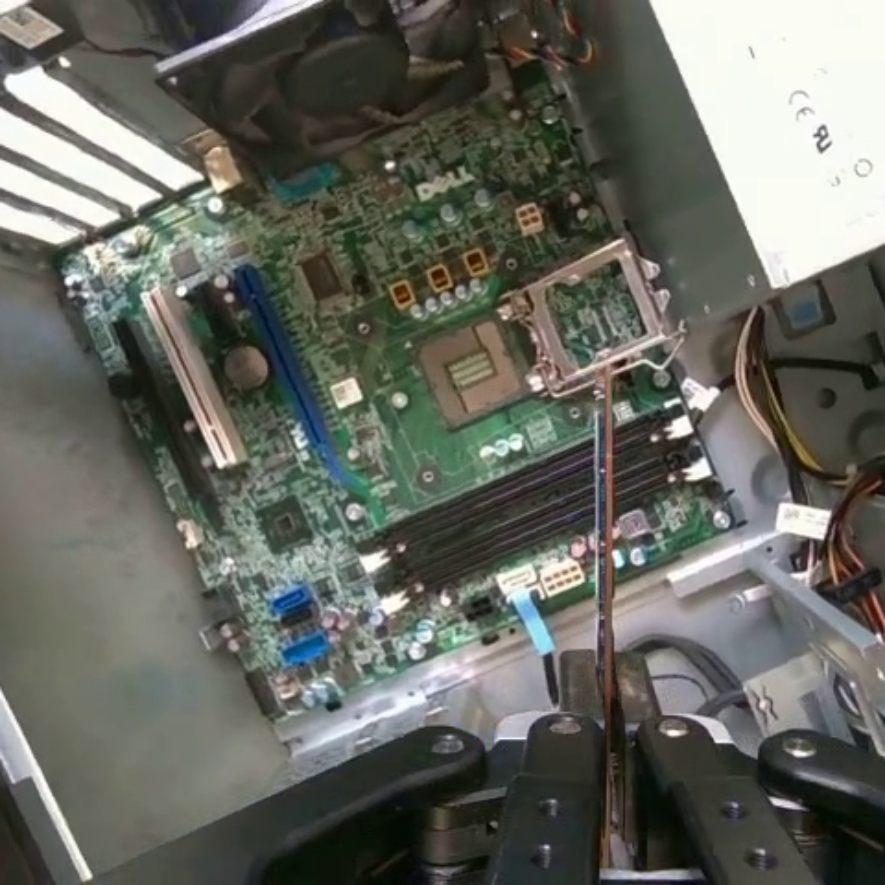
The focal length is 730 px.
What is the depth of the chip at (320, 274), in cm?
34.8
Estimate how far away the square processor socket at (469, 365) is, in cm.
33.6
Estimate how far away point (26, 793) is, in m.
0.195
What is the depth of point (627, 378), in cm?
33.1
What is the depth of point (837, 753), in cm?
10.6
